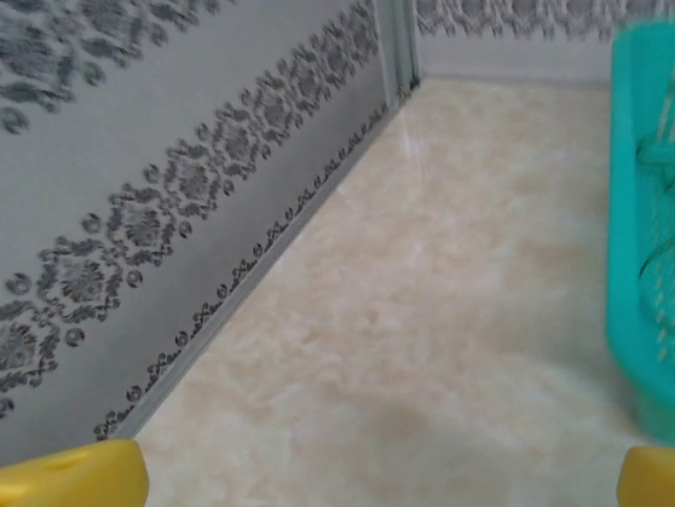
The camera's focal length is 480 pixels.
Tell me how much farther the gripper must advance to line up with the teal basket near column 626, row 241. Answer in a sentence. Along the gripper's pointing direction, the teal basket near column 626, row 241 lies ahead of the fingertips by 145 millimetres.
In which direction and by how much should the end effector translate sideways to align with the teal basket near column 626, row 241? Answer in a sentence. The arm's lateral step to align the jaws with the teal basket near column 626, row 241 is 116 millimetres right.
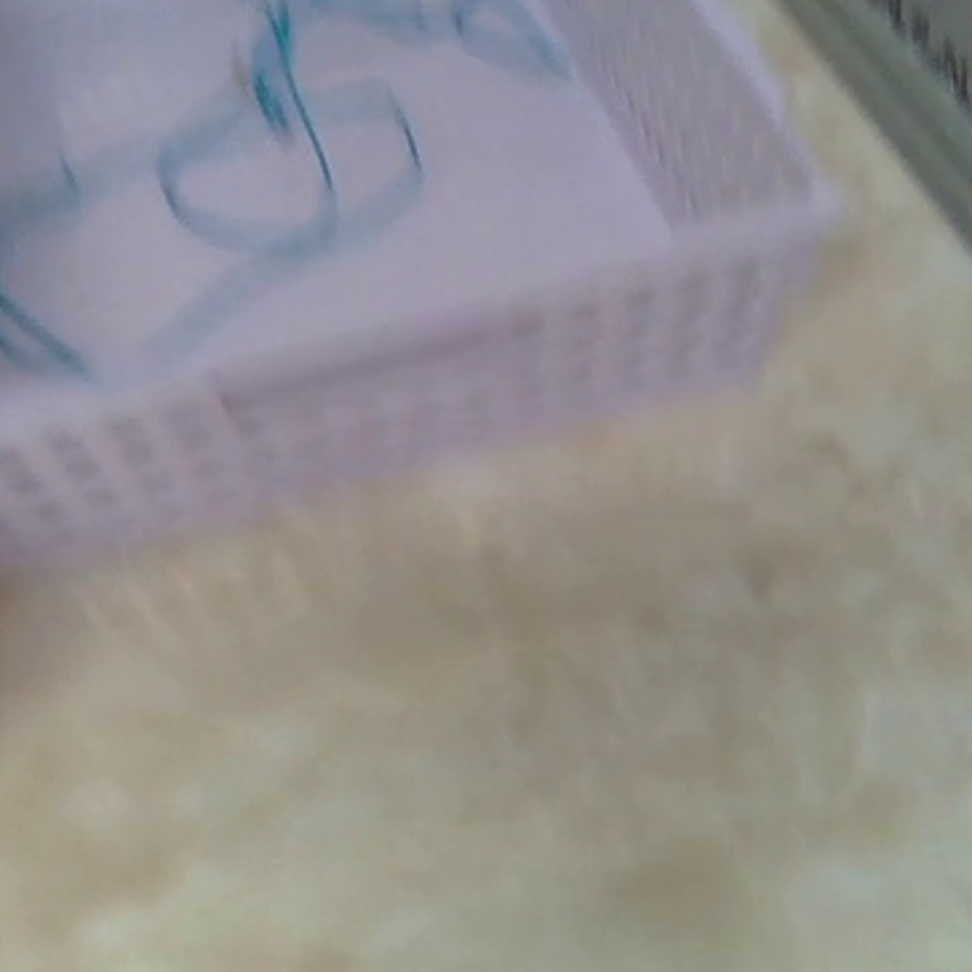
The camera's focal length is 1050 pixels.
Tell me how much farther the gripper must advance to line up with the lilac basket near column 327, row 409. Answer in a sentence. Along the gripper's pointing direction, the lilac basket lies ahead of the fingertips by 174 millimetres.
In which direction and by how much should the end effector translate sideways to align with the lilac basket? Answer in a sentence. The arm's lateral step to align the jaws with the lilac basket is 33 millimetres left.
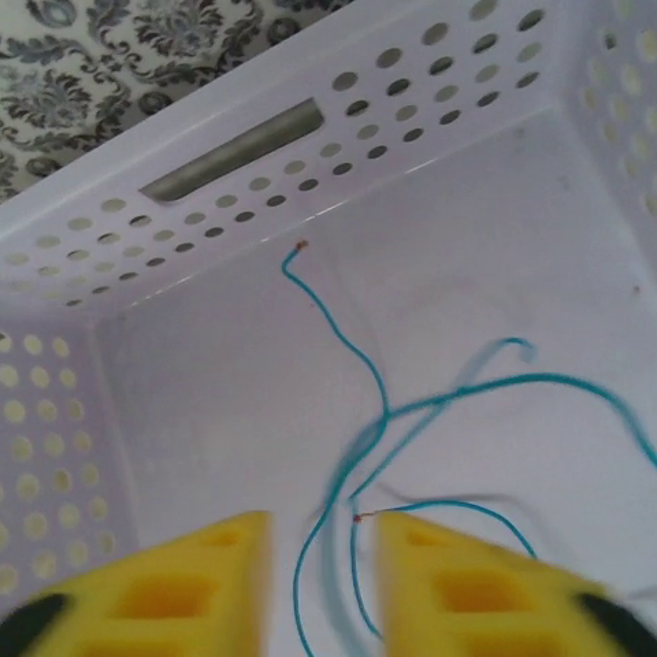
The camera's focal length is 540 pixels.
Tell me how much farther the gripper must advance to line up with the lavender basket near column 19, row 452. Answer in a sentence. Along the gripper's pointing direction, the lavender basket near column 19, row 452 lies ahead of the fingertips by 96 millimetres.
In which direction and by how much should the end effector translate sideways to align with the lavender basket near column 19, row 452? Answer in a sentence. The arm's lateral step to align the jaws with the lavender basket near column 19, row 452 is 115 millimetres left.
